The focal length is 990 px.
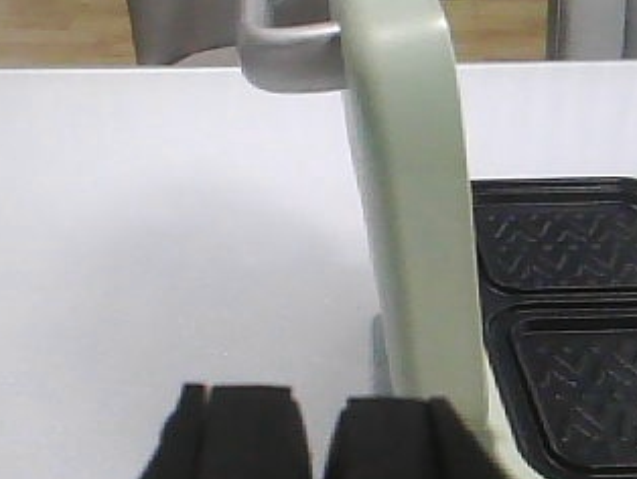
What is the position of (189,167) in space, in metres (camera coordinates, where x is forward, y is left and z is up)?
(0.738, 0.096, 0.054)

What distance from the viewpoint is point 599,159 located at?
0.750 metres

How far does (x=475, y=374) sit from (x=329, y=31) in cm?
12.7

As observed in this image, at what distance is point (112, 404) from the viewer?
1.693 ft

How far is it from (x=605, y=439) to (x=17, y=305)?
348 millimetres

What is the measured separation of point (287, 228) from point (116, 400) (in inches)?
7.60

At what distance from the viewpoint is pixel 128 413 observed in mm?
512

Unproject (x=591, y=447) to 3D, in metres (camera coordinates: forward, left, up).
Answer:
(0.406, -0.111, -0.085)

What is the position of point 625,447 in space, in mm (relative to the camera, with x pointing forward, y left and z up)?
(407, -125, -85)

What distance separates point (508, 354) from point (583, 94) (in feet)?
1.510

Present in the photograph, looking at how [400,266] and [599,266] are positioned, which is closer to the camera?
[400,266]

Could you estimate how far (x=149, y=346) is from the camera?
1.833ft

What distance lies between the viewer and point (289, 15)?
0.408 metres

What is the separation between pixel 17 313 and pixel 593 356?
32.8 centimetres

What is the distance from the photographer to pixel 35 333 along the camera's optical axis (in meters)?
0.567

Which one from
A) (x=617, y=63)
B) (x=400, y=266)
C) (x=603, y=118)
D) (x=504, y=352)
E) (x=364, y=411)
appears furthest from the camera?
(x=617, y=63)

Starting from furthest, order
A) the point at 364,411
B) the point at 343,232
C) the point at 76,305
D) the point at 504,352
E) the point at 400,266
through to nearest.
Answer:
1. the point at 343,232
2. the point at 76,305
3. the point at 504,352
4. the point at 400,266
5. the point at 364,411

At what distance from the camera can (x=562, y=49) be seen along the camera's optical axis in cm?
129.3

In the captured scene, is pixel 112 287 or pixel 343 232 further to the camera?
pixel 343 232

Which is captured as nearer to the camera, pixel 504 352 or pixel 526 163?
pixel 504 352

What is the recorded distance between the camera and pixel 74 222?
67.0 cm

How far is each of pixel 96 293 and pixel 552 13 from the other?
874 mm

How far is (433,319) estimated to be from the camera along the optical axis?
32.9 cm
